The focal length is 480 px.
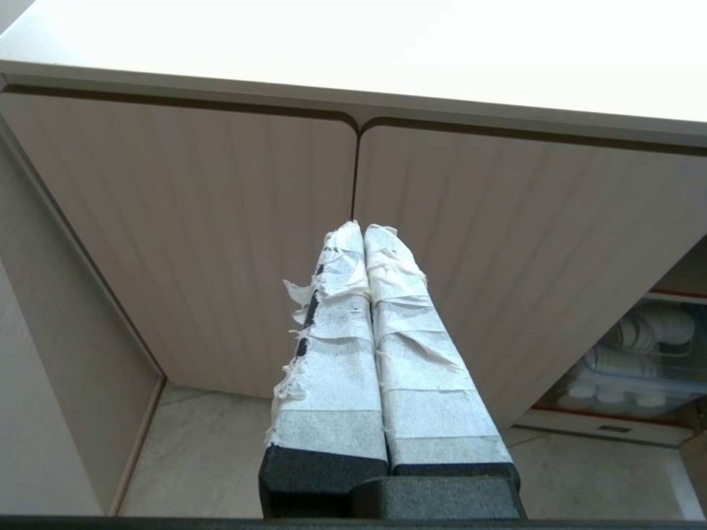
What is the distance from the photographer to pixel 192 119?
0.52m

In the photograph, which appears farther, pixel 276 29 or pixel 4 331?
pixel 4 331

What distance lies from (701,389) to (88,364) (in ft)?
3.93

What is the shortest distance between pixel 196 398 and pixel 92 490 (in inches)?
13.03

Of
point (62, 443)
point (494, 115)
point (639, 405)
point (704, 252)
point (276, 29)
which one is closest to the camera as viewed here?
point (494, 115)

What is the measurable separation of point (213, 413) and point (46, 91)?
2.952ft

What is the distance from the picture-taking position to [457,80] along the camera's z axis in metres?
0.50

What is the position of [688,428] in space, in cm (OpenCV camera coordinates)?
(75.9, 37.3, 114.6)

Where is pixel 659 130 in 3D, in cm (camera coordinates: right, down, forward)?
(29.3, -12.9, 48.7)

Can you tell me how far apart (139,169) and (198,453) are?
807 mm

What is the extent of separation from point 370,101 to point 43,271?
0.57m

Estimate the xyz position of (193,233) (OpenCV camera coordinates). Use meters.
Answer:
(-0.234, -0.046, 0.688)

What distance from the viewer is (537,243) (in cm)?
63.5

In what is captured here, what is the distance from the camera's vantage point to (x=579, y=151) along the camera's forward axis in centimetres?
51.2

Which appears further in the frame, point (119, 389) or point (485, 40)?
point (119, 389)

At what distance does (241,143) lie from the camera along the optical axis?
542 millimetres

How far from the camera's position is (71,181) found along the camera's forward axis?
0.61 meters

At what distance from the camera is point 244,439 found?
117.4 cm

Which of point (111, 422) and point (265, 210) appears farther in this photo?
point (111, 422)

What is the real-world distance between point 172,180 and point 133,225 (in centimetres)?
13.1

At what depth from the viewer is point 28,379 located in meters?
0.71

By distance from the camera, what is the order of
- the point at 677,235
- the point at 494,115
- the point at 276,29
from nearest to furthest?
the point at 494,115 < the point at 276,29 < the point at 677,235

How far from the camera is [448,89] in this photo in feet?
1.60
